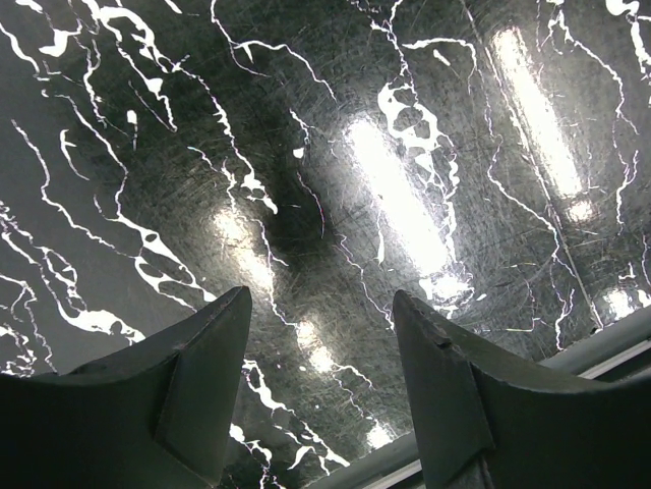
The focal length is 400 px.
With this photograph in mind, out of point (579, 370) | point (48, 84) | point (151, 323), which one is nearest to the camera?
point (48, 84)

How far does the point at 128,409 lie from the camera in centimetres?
6.0

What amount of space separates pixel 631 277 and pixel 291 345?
0.219 meters

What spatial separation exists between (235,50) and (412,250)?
0.479ft

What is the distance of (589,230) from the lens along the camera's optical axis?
23.9 cm

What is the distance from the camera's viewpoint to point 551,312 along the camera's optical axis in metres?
0.252

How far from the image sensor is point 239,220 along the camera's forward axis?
0.226 meters

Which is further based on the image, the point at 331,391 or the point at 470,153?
the point at 331,391

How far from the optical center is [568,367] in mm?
264

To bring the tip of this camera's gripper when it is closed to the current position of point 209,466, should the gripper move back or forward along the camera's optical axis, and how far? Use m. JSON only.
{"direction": "back", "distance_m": 0.047}

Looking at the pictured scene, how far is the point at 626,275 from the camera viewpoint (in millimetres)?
248

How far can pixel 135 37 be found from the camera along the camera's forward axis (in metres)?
0.200

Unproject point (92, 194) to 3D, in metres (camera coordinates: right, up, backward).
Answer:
(-0.130, 0.030, -0.218)

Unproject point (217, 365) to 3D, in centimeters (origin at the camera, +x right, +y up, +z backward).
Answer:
(-3.0, -3.1, -10.6)

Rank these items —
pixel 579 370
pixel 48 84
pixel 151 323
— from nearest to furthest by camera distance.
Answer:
1. pixel 48 84
2. pixel 151 323
3. pixel 579 370

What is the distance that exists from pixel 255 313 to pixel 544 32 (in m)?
0.224

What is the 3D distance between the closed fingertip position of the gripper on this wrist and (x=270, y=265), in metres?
0.091

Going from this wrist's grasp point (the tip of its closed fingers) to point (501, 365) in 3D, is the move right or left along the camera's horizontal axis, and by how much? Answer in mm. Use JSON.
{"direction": "right", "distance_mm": 38}

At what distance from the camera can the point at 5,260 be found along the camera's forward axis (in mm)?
224

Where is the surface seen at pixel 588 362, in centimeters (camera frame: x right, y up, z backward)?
(17.6, -7.7, -26.4)

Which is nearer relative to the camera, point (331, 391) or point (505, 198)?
point (505, 198)

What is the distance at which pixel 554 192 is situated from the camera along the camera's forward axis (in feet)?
0.761

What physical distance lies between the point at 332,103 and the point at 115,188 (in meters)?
0.128

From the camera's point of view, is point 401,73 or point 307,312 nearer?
point 401,73

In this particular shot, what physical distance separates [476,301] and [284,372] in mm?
129

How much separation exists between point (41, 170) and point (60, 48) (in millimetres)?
64

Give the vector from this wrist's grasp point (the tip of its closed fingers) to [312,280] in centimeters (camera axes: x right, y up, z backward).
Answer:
(-0.7, 0.0, -8.8)
